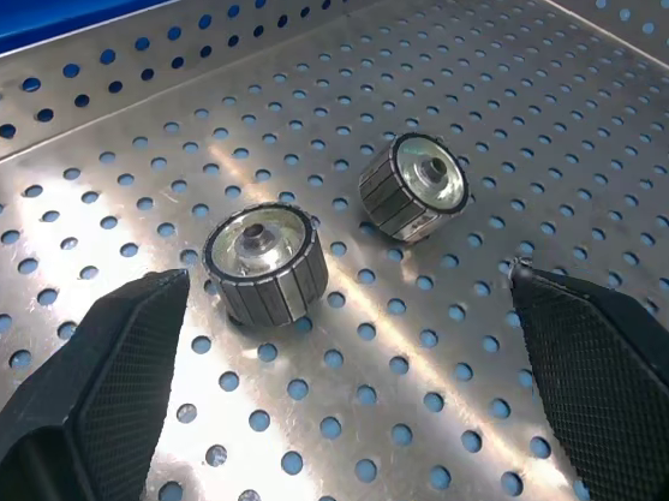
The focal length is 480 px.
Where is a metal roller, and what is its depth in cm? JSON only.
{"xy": [262, 255], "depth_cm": 15.1}
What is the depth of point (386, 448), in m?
0.147
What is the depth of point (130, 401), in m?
0.071
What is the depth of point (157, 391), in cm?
8.3
